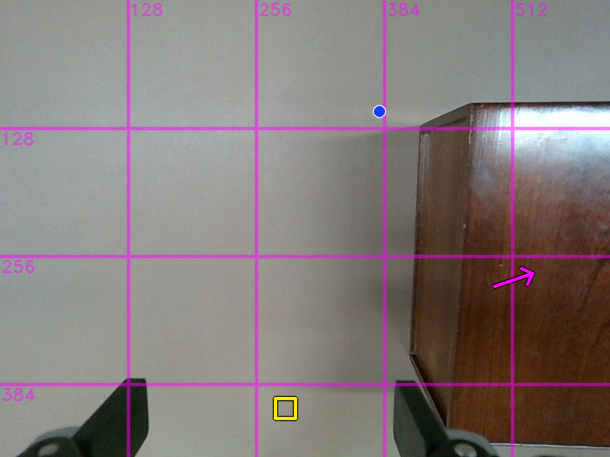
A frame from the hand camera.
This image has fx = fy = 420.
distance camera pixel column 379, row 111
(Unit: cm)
59.2
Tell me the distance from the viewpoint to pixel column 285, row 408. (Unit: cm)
66.1
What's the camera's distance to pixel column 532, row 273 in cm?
40.3
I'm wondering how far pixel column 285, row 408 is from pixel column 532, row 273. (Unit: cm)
43.5
